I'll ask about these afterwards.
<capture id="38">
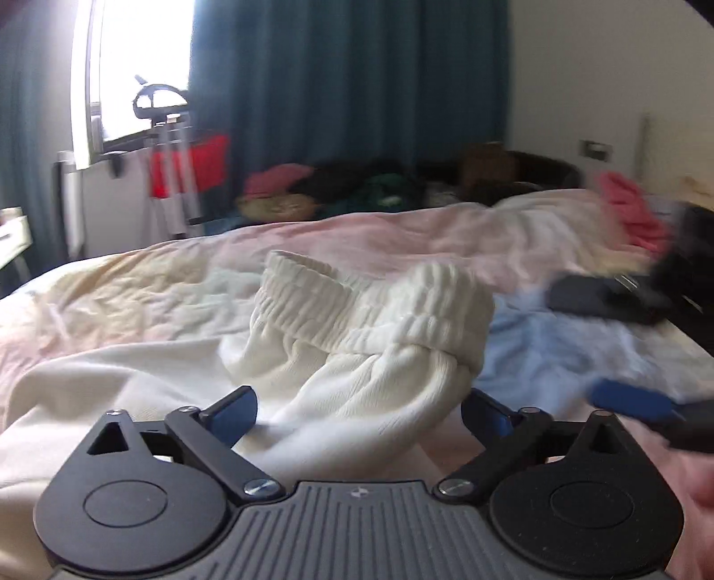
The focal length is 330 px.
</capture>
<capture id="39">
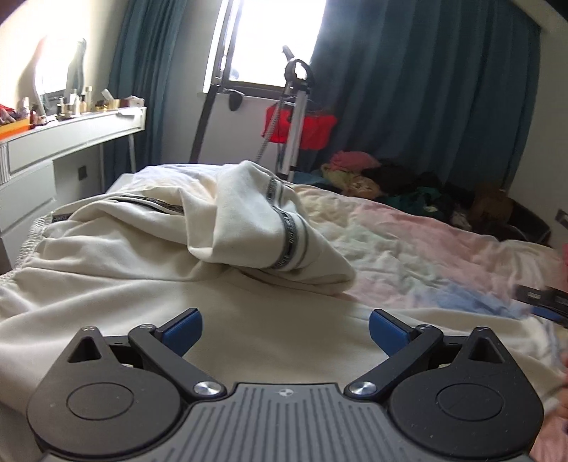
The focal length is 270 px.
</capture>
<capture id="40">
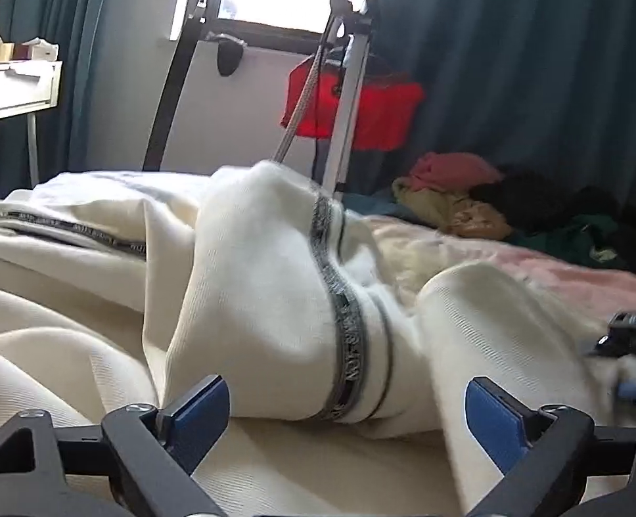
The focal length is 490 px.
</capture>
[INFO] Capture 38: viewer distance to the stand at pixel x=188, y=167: 999 mm
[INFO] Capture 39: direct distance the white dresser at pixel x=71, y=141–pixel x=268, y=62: 1321 mm
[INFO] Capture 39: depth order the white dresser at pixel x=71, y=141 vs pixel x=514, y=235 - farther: pixel x=514, y=235
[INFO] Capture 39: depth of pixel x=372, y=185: 1276 mm
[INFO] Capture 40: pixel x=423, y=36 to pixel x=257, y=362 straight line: 1474 mm
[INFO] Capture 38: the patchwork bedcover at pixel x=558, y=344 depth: 332 mm
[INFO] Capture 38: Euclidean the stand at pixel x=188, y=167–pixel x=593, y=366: 1261 mm
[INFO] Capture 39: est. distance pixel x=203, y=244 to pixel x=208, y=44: 1734 mm
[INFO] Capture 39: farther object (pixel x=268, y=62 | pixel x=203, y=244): pixel x=268, y=62
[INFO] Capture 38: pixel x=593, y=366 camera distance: 294 mm
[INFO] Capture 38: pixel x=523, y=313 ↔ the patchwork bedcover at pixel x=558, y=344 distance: 68 mm
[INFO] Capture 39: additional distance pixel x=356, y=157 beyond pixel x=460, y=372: 1341 mm
